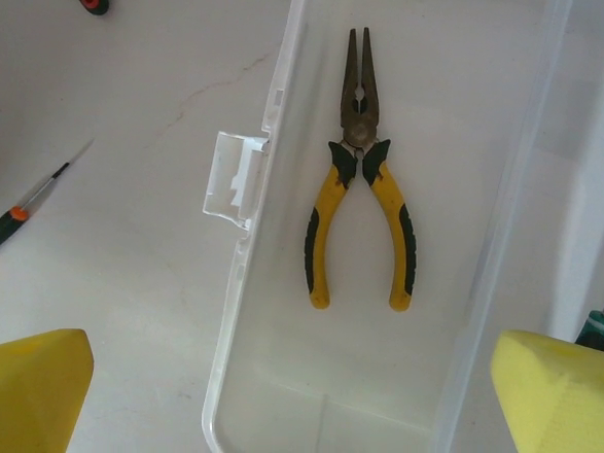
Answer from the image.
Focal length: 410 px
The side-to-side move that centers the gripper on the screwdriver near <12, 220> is 19 cm left.
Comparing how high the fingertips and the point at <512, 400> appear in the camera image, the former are higher.
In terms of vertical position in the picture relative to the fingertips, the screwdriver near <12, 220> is further up.
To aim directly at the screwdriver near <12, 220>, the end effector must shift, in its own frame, down.
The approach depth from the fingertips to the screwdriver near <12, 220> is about 17 cm.
